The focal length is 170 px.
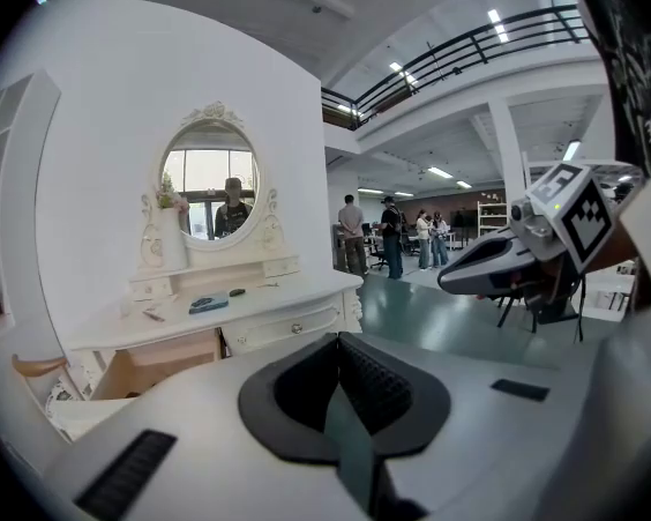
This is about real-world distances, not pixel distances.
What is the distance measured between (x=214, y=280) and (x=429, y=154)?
4.783 metres

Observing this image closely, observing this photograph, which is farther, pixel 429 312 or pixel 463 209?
pixel 463 209

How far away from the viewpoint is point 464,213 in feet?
16.203

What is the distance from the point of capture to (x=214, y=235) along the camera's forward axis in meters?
0.733

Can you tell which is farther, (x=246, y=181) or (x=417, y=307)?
(x=417, y=307)

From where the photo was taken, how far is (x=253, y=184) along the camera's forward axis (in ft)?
2.628

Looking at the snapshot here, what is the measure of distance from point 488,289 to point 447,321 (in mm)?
1781

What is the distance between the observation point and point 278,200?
0.864 metres

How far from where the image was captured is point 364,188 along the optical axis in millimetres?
4946

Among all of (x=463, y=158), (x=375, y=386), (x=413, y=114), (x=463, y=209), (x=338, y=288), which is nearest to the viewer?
(x=375, y=386)

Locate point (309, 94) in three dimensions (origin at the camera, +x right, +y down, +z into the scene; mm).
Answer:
(-123, -1100, 876)

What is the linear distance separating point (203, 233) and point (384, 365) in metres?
0.877

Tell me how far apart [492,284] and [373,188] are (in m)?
5.504

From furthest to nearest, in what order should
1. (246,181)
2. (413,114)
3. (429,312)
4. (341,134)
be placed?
1. (341,134)
2. (413,114)
3. (429,312)
4. (246,181)

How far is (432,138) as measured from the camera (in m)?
2.602

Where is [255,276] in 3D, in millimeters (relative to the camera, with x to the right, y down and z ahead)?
(-324, 76, 783)

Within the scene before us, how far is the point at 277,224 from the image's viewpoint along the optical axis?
865 mm

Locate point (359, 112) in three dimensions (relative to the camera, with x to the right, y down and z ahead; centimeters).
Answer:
(70.8, -326.9, 306.2)

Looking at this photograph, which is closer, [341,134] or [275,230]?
[275,230]

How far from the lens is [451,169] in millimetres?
4076

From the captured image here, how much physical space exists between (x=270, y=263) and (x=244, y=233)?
0.658 ft

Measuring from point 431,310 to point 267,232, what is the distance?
72.79 inches

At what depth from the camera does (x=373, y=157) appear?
11.079 ft
